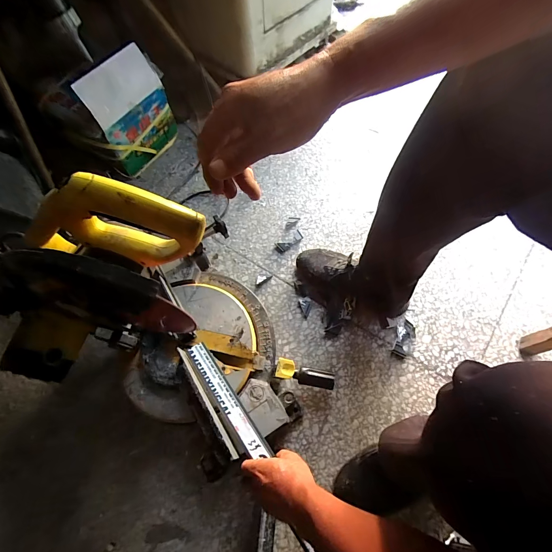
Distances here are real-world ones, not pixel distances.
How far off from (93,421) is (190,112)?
2.922 feet

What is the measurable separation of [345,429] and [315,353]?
0.519 ft

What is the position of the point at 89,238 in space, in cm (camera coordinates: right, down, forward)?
(-23.3, -4.7, 38.5)

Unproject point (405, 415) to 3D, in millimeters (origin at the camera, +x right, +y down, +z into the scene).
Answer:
(258, 278, 612)

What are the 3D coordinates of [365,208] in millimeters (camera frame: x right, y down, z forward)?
(240, -179, 822)

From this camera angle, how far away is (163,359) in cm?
60.3

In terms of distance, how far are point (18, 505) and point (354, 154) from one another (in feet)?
3.596

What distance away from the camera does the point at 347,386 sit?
64.5cm

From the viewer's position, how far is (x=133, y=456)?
60.2cm

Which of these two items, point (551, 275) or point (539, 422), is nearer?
point (539, 422)

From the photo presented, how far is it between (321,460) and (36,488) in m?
0.544

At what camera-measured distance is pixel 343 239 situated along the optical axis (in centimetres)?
78.7

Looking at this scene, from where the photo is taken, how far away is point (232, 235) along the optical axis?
807 millimetres

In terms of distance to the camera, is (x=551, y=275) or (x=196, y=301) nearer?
(x=196, y=301)

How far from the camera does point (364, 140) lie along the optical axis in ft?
2.896

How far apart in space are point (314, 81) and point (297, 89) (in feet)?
0.045

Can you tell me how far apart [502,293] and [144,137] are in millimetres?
1017

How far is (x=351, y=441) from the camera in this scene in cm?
59.8

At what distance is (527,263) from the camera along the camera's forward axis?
0.743m

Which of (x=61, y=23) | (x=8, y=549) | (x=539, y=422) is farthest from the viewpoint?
(x=61, y=23)

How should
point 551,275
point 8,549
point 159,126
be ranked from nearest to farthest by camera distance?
point 8,549 < point 551,275 < point 159,126

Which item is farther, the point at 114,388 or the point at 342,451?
the point at 114,388

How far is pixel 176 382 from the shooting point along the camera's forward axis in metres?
0.573
